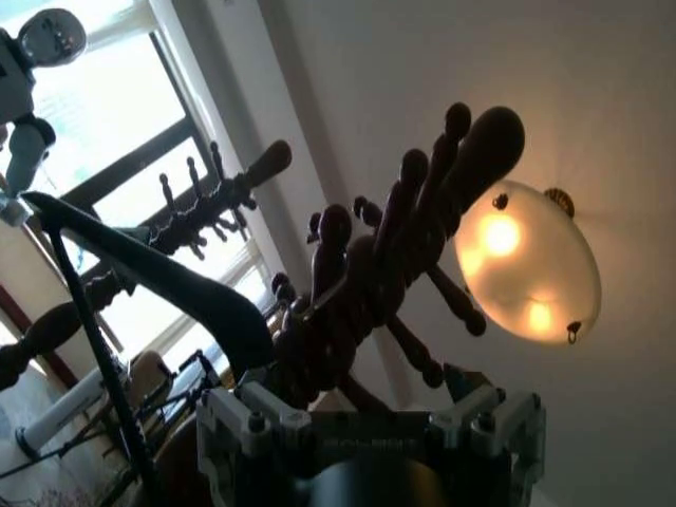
| point [133, 340] or point [6, 369] in front | point [6, 369] |
| camera-to-point [87, 138] distance | 3.57 m |
| camera distance difference point [2, 274] vs point [30, 124] | 1.70 m |
| point [32, 139] depth estimate | 1.39 m |
| measured depth of point [73, 42] | 1.36 m |
